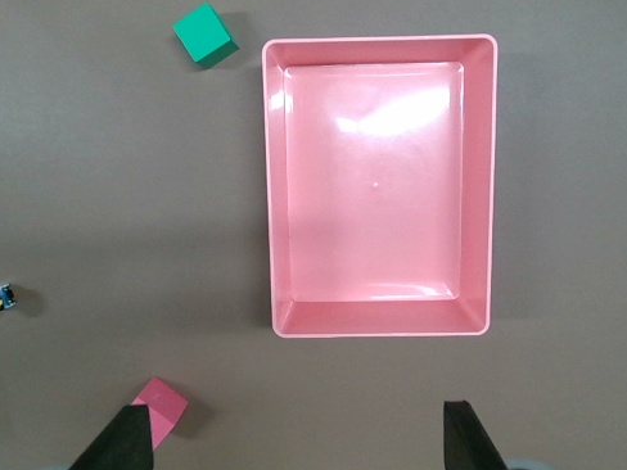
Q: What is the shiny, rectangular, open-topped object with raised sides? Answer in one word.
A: Tray
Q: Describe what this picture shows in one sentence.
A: An empty pink plastic tray sits on a grey surface with a green block, a pink block and a small, partly visible blue and black item nearby, while two dark gripper fingers reach in from the bottom edge.
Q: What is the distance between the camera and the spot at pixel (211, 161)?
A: 63 cm
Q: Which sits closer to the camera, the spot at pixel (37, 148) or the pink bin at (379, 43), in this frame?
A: The pink bin at (379, 43)
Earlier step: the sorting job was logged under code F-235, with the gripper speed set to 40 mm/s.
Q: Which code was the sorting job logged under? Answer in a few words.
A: Code F-235
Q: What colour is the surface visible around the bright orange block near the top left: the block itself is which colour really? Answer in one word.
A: Green
